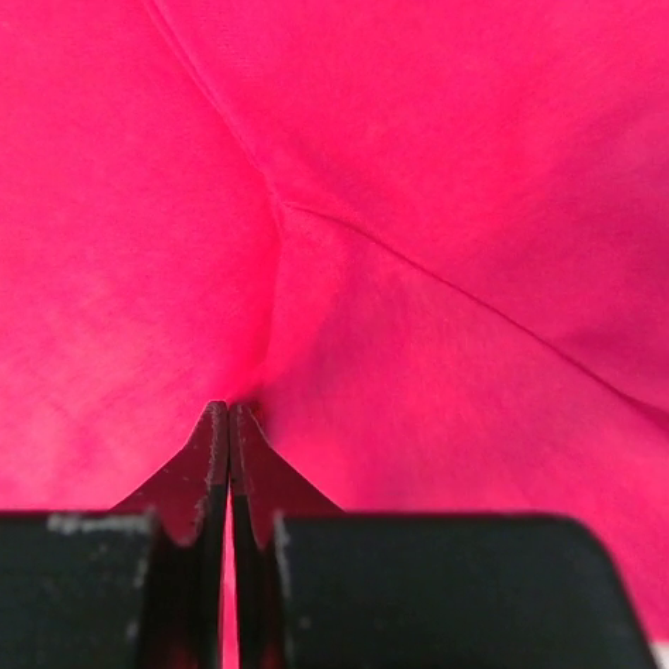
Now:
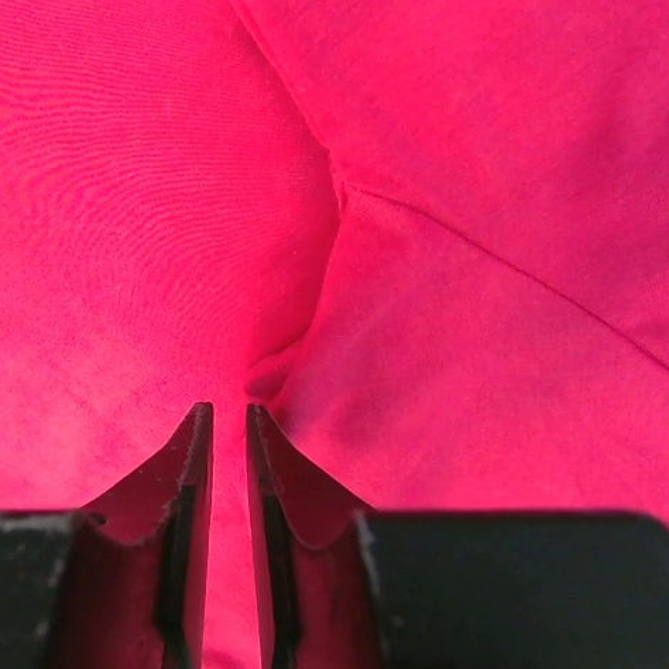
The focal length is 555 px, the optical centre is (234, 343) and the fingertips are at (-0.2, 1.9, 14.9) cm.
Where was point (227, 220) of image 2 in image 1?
[182, 241]
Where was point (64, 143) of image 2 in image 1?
[39, 172]
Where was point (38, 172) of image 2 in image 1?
[17, 197]
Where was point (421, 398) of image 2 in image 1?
[368, 404]
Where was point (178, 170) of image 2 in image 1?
[139, 194]
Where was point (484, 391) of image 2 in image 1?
[426, 398]
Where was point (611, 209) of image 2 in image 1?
[524, 226]
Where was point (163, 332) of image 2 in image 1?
[130, 341]
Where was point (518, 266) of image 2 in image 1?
[443, 277]
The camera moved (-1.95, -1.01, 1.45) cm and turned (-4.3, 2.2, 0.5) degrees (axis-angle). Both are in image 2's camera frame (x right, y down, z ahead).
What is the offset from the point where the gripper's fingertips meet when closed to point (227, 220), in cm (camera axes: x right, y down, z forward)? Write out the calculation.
In image 1: (182, 241)
Lens distortion: small
Corrected for the turn = (182, 241) rotated by (4.3, -2.2, -0.5) degrees = (158, 197)
Shift in x = 158 - 227 = -69 px
Pixels from centre = 158 - 234 = -76 px
Depth = (focal length · move right - pixels from centre · move ahead) / shift = (555 · (-1.95) - (-76) · 1.45) / (-69) = (-1082.25 - (-110.2)) / (-69) = -972.05 / (-69) = 14.1 cm
Right of the camera = (x - centre x) · depth / focal length = (227 - 234) · 14.1 / 555 = -0.2 cm
Down from the camera = (y - centre y) · depth / focal length = (220 - 343) · 14.1 / 555 = -3.1 cm
Offset = (right, down, depth) - fingertips = (-0.2, -3.1, 14.1) - (-0.2, 1.9, 14.9) = (0.0, -5.0, -0.8) cm
Would closing now pinch that exact spot? no
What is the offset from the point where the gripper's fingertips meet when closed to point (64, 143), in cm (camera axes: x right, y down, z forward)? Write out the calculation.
In image 1: (39, 172)
Lens distortion: small
Corrected for the turn = (39, 172) rotated by (4.3, -2.2, -0.5) degrees = (7, 124)
Shift in x = 7 - 64 = -57 px
Pixels from centre = 7 - 234 = -227 px
Depth = (focal length · move right - pixels from centre · move ahead) / shift = (555 · (-1.95) - (-227) · 1.45) / (-57) = (-1082.25 - (-329.15)) / (-57) = -753.1 / (-57) = 13.2 cm
Right of the camera = (x - centre x) · depth / focal length = (64 - 234) · 13.2 / 555 = -4.0 cm
Down from the camera = (y - centre y) · depth / focal length = (143 - 343) · 13.2 / 555 = -4.8 cm
Offset = (right, down, depth) - fingertips = (-4.0, -4.8, 13.2) - (-0.2, 1.9, 14.9) = (-3.8, -6.7, -1.7) cm
Would closing now pinch that exact spot? no
